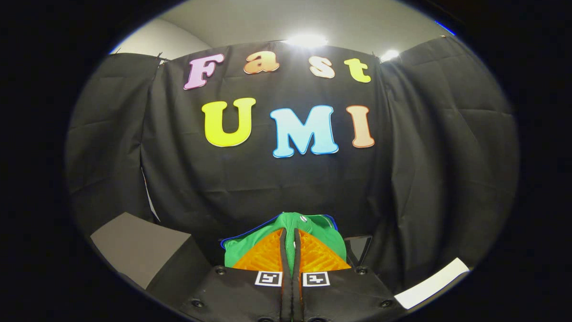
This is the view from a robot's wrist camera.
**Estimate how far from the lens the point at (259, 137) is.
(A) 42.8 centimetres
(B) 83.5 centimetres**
(B) 83.5 centimetres

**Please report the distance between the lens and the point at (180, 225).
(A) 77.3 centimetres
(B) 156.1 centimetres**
(A) 77.3 centimetres

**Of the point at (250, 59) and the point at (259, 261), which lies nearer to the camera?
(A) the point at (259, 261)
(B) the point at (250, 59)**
(A) the point at (259, 261)

